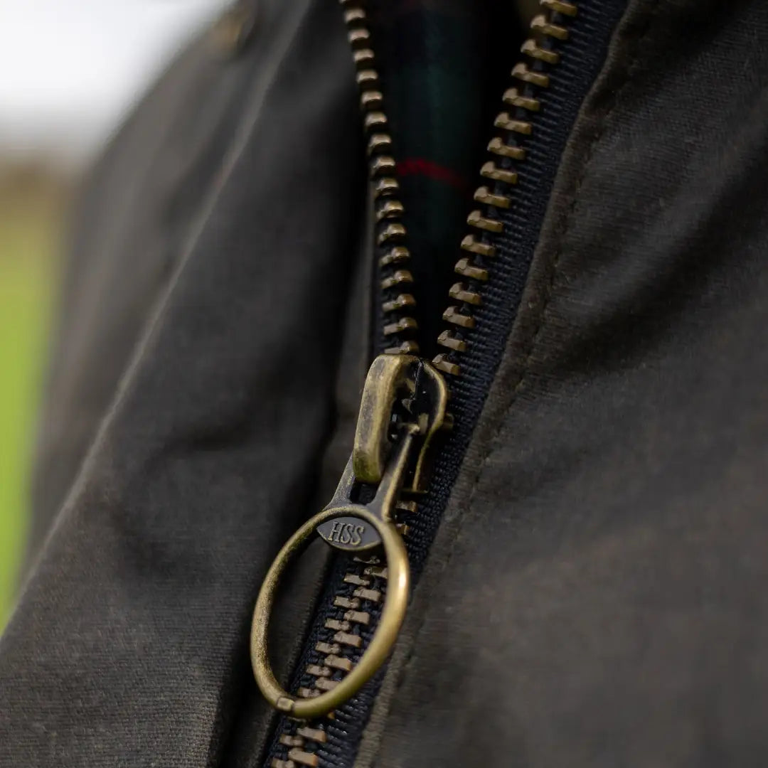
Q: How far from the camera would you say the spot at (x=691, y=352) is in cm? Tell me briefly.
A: Estimated at 14.7 centimeters.
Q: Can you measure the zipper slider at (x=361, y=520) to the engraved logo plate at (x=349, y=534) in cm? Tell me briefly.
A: 0.2 centimeters or so.
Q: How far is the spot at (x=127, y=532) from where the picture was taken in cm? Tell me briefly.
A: Looks like 16.9 centimeters.
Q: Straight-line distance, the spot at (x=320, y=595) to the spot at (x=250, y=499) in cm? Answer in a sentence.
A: That's roughly 1.8 centimeters.
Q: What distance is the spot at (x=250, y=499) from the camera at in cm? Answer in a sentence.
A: The depth is 17.3 centimeters.
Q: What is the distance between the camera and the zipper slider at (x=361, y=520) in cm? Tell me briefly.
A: 15.3 centimeters.
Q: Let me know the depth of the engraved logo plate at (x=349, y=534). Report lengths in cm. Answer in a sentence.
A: It's about 15.3 centimeters away.
